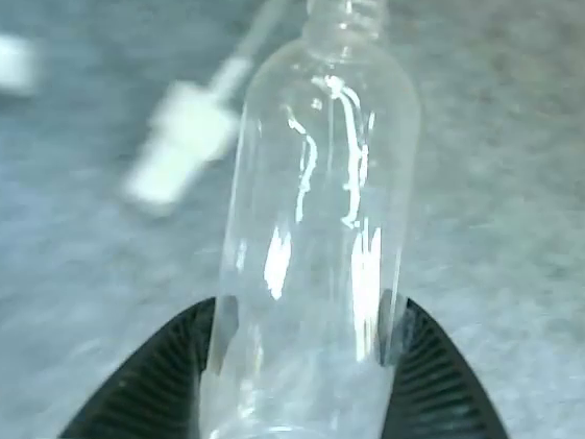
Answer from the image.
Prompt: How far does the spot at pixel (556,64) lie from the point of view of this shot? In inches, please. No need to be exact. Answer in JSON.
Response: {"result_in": 7}

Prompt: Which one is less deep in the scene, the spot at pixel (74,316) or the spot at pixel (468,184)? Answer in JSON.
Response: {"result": "spot at pixel (74,316)"}

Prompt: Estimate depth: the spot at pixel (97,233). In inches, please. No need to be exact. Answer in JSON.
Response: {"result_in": 6}

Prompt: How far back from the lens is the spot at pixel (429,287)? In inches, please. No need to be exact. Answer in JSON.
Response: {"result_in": 7}

